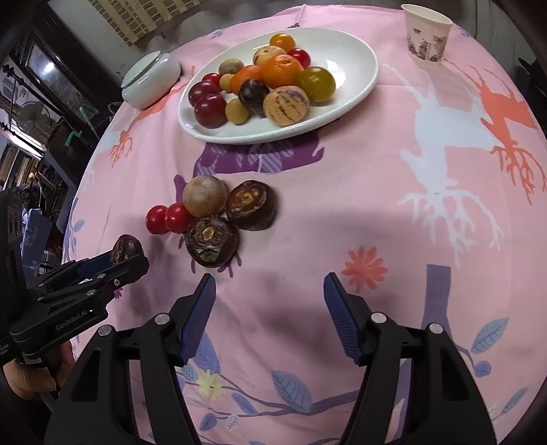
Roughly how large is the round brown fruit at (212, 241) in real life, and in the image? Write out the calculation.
Actual size ≈ 4.3 cm
Opposite edges: (192, 224), (231, 258)
Apparent size = √((231 − 192)² + (258 − 224)²) = 52 px
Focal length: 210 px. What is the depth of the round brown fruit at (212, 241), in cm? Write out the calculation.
Distance from the camera = focal length × actual size / apparent size = 210 × 4.3 / 52 = 17.4 cm
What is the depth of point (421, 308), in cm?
11.6
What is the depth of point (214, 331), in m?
0.161
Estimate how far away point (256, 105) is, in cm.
18.2
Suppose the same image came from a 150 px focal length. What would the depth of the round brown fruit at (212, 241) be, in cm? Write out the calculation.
Distance from the camera = focal length × actual size / apparent size = 150 × 4.3 / 52 = 12.4 cm
